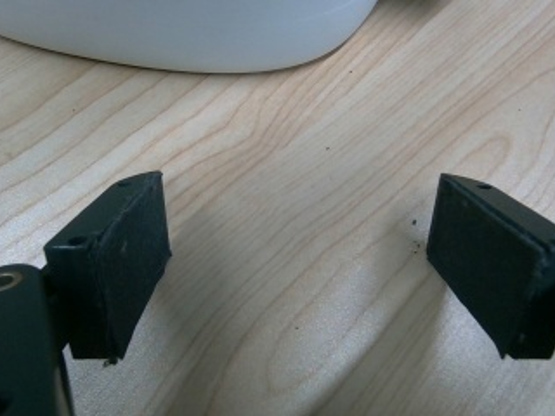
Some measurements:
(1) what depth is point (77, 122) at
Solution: It's about 0.122 m away.
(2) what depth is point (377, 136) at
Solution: It's about 0.121 m away.
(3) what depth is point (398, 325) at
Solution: It's about 0.096 m away.
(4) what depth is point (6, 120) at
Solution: It's about 0.122 m away.
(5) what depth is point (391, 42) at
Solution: It's about 0.139 m away.
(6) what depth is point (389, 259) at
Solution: It's about 0.104 m away.
